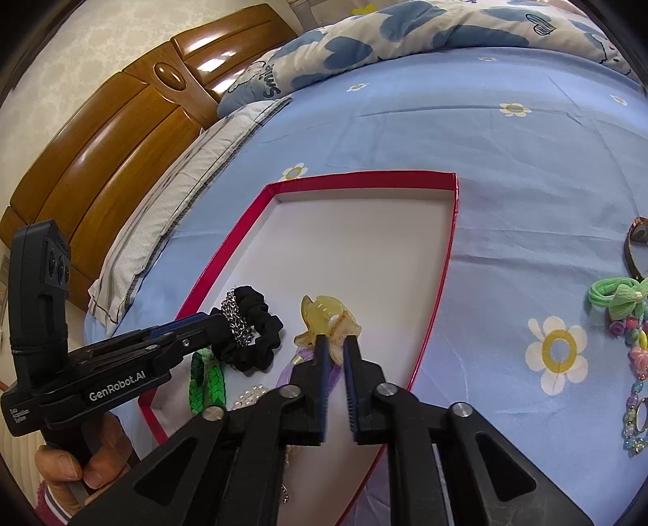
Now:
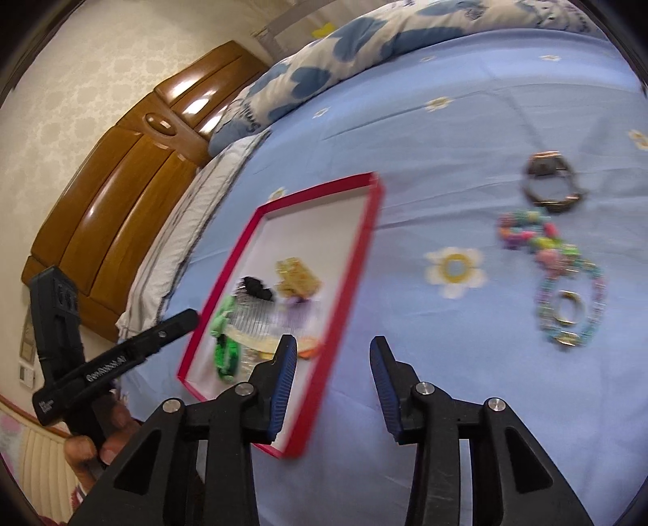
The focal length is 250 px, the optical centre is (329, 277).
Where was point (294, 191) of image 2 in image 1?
[323, 172]
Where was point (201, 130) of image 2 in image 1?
[213, 89]
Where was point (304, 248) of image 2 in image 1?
[332, 260]
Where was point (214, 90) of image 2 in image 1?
[234, 50]
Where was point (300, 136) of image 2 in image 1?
[329, 108]
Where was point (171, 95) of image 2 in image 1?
[188, 48]
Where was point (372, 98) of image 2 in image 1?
[425, 83]
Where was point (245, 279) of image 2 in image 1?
[240, 290]
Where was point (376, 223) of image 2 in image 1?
[452, 249]
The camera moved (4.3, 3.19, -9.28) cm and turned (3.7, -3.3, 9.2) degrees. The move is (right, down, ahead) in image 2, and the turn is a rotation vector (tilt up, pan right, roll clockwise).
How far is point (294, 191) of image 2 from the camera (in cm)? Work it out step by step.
Same point in image 1: (323, 172)
Lens distortion: too large to triangulate
Estimated depth ~ 38.9 cm
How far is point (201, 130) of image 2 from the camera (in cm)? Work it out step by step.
Same point in image 1: (213, 89)
Lens distortion: too large to triangulate
Estimated depth ~ 92.1 cm
